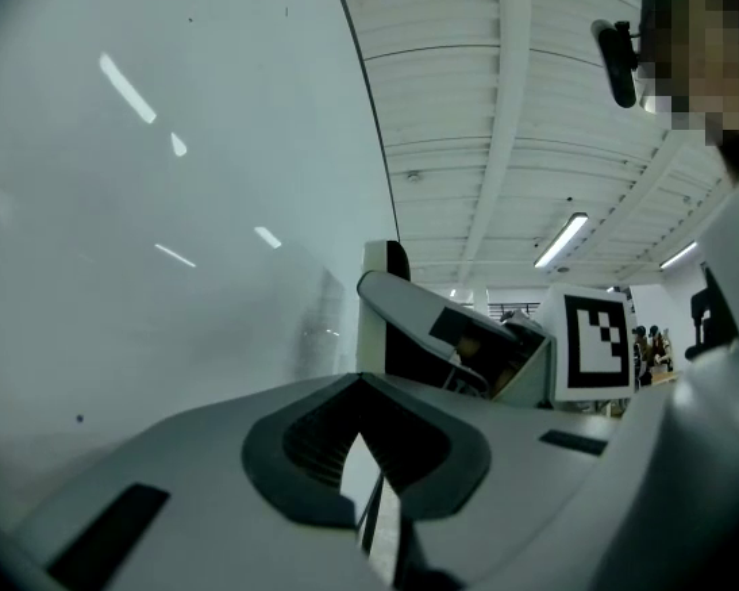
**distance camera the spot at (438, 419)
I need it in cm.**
Maybe 6.6 cm.

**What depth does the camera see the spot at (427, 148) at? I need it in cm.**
It's about 153.4 cm away.

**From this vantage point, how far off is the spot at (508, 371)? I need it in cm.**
It's 10.3 cm away.

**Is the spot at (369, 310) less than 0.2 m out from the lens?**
yes

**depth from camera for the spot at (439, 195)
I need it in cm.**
The camera is 208.1 cm from the spot at (439, 195).

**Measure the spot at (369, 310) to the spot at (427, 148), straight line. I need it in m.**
My estimate is 1.995 m.

